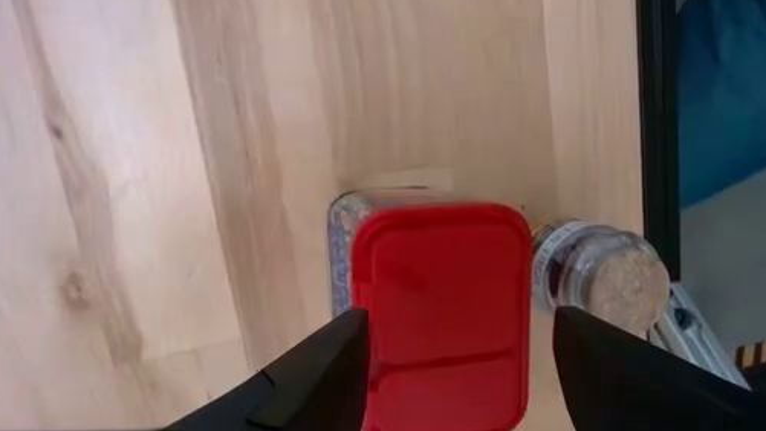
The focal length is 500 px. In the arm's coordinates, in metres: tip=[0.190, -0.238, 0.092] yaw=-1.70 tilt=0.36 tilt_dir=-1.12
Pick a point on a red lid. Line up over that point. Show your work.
Red lid: at (441, 256)
Going straight down, the gripper lands at: (432, 316)
Offset right in the picture ≈ 0.001 m
Offset up in the picture ≈ 0.015 m
Picture right, in the arm's axes = (cos(yaw), sin(yaw)) = (cos(-1.70), sin(-1.70)) = (-0.129, -0.992)
Picture up, in the arm's axes = (-sin(yaw), cos(yaw)) = (0.992, -0.129)
Move = offset right × picture right + offset up × picture up = 0.001 × (-0.129, -0.992) + 0.015 × (0.992, -0.129) = (0.015, -0.003) m
Goal = tip + move = (0.190, -0.238) + (0.015, -0.003) = (0.205, -0.241) m
Length of the move = √(0.015² + (-0.003)²) = 0.015 m
Lined up before moving (within 0.02 m)? 0.015 < 0.02, so yes
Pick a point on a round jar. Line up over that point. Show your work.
Round jar: at (597, 266)
Going straight down, the gripper lands at: (432, 316)
Offset right in the picture ≈ 0.065 m
Offset up in the picture ≈ 0.004 m
Picture right, in the arm's axes = (cos(yaw), sin(yaw)) = (cos(-1.70), sin(-1.70)) = (-0.129, -0.992)
Picture up, in the arm's axes = (-sin(yaw), cos(yaw)) = (0.992, -0.129)
Move = offset right × picture right + offset up × picture up = 0.065 × (-0.129, -0.992) + 0.004 × (0.992, -0.129) = (-0.004, -0.065) m
Goal = tip + move = (0.190, -0.238) + (-0.004, -0.065) = (0.186, -0.303) m
Length of the move = √((-0.004)² + (-0.065)²) = 0.065 m
Lined up before moving (within 0.02 m)? 0.065 ≥ 0.02, so no
